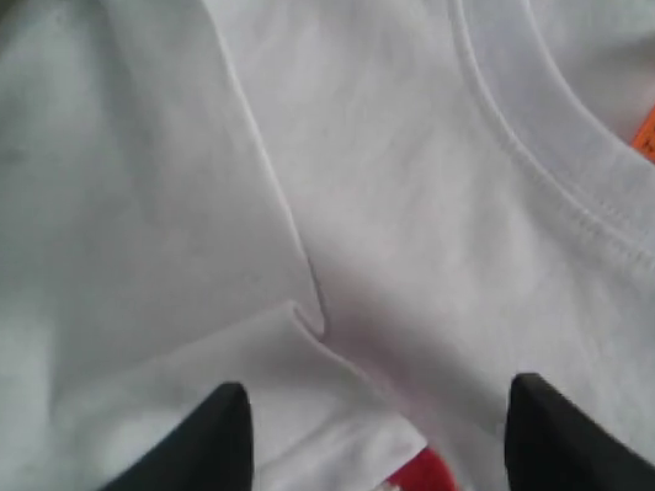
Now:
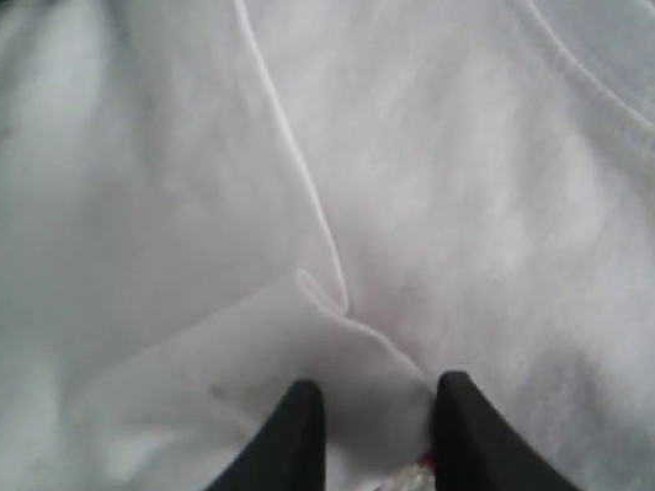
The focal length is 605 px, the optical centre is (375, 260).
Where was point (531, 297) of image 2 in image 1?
[476, 342]
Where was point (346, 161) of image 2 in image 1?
[323, 212]
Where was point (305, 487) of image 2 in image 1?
on the gripper
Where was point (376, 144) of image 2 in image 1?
[350, 200]
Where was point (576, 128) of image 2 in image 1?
[521, 202]
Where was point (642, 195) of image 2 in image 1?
[570, 262]
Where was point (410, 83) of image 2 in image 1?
[384, 150]
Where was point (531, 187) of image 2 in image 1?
[481, 248]
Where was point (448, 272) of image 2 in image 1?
[407, 316]
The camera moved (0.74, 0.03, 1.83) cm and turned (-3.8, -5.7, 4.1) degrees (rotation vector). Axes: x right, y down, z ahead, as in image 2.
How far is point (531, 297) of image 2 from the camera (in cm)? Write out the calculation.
Match in image 1: (476, 342)
Lens distortion: small
Without the rotation = (476, 342) rotated by (3.8, 5.7, -4.1) degrees = (543, 293)
Disparity in x = 543 − 531 = 12 px
Pixels from centre = 543 − 375 = 168 px
Depth = (focal length × move right − pixels from centre × move ahead) ÷ disparity = (605 × 0.74 − 168 × 1.83) ÷ 12 = (447.7 − 307.44) ÷ 12 = 140.26 ÷ 12 = 11.7 cm
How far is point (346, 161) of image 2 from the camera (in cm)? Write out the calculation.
Match in image 1: (323, 212)
Lens distortion: small
Without the rotation = (323, 212) rotated by (3.8, 5.7, -4.1) degrees = (378, 173)
Disparity in x = 378 − 346 = 32 px
Pixels from centre = 378 − 375 = 3 px
Depth = (focal length × move right − pixels from centre × move ahead) ÷ disparity = (605 × 0.74 − 3 × 1.83) ÷ 32 = (447.7 − 5.49) ÷ 32 = 442.21 ÷ 32 = 13.8 cm
